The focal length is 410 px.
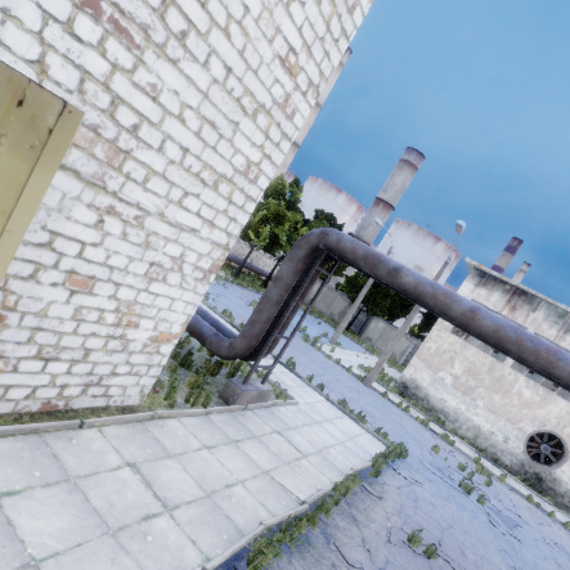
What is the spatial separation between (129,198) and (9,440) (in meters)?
3.75

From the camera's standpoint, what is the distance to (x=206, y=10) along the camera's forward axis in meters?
5.55

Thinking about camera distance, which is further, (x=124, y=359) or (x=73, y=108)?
(x=124, y=359)

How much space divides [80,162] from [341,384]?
1786 centimetres

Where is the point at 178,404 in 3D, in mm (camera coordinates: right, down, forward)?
(-2428, 2760, 9209)

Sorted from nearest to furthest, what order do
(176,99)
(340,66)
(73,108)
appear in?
1. (73,108)
2. (176,99)
3. (340,66)

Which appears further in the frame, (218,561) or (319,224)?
(319,224)

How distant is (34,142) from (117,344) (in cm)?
478

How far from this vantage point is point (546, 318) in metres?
24.5

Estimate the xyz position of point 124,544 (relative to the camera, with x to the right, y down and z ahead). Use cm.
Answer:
(-203, 330, 496)

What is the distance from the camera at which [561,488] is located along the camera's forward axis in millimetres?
22179

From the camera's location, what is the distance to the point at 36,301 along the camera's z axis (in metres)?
5.60

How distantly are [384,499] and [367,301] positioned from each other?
38095 mm

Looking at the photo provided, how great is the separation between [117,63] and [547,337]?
26.7 meters

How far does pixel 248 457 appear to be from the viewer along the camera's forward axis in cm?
870

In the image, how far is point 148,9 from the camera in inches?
198

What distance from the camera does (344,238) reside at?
10.3m

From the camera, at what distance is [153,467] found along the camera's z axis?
21.7ft

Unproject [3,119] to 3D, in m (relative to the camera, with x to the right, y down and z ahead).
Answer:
(-1.86, -1.08, 2.85)

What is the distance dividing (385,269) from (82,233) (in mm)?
6401

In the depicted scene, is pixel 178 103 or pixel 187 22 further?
pixel 178 103

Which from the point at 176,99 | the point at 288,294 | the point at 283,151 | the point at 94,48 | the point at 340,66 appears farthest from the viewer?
the point at 340,66

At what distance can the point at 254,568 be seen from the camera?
219 inches
